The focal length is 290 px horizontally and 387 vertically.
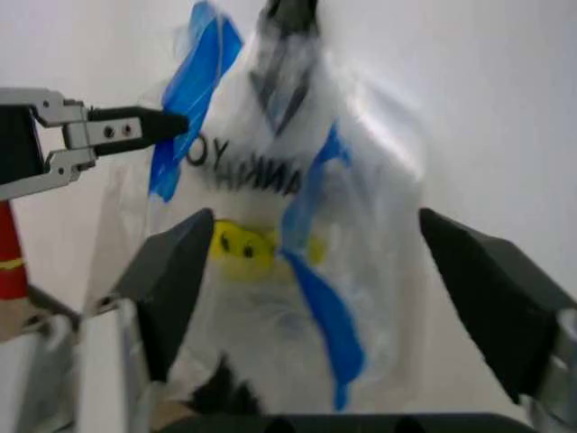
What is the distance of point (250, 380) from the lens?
0.43m

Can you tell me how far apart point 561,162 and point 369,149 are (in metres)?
0.18

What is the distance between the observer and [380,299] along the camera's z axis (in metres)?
0.36

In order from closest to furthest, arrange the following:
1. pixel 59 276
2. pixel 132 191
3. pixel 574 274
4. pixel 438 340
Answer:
pixel 574 274 < pixel 438 340 < pixel 132 191 < pixel 59 276

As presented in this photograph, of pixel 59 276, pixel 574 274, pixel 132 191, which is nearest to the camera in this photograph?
pixel 574 274

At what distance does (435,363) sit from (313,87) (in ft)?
1.02

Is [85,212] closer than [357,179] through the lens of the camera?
No

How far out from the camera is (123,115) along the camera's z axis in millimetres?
189

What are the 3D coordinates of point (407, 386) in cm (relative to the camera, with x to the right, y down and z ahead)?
(15.6, 16.2, 37.1)

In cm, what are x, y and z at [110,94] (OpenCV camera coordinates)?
(-31.1, -16.3, 51.8)

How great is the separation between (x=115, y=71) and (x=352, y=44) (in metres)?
0.41

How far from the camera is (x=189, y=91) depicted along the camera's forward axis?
0.21m

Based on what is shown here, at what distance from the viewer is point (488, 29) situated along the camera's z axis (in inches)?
11.24

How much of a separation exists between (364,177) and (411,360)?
7.21 inches

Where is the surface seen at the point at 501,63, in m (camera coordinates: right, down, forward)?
(0.215, -0.114, 0.287)

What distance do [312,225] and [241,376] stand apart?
0.663ft

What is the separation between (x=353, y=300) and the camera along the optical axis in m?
0.38

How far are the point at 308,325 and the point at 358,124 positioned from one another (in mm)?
212

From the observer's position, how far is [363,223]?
346mm

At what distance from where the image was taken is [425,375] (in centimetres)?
39.5

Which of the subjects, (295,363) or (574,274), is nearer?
(574,274)

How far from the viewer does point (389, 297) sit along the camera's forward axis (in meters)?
0.35

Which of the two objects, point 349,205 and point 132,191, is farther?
point 132,191
